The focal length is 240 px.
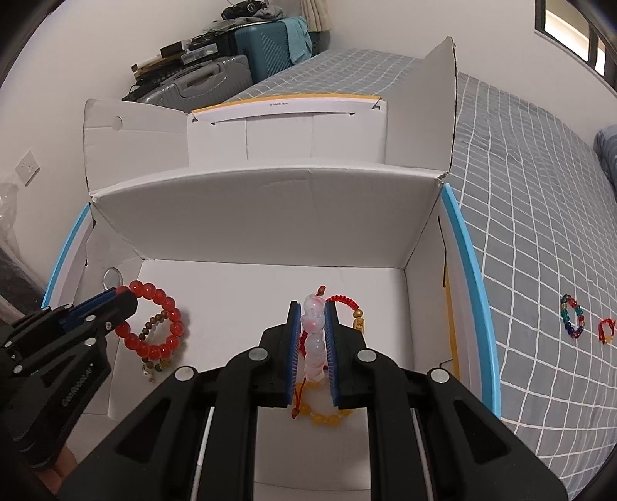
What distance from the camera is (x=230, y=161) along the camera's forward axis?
359mm

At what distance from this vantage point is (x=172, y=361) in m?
0.186

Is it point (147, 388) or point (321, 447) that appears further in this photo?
point (147, 388)

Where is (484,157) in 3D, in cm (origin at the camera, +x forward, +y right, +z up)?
(38.0, 35.7, 19.8)

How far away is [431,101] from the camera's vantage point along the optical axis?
0.490 ft

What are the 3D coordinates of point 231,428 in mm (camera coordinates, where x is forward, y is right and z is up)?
(45, -21, -45)

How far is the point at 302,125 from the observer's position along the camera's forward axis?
334mm

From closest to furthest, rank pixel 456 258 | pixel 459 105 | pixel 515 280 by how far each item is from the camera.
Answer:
1. pixel 456 258
2. pixel 515 280
3. pixel 459 105

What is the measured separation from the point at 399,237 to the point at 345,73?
77.8cm

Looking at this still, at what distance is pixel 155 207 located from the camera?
178 mm

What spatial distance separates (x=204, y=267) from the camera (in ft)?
0.809

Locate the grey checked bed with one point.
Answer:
(540, 193)

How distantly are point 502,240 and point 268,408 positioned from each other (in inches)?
13.38

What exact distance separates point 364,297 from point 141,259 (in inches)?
10.94

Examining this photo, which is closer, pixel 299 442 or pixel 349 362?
pixel 349 362

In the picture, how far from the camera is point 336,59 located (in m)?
0.745

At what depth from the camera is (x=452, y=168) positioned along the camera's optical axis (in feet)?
1.127

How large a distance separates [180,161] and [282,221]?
0.283m
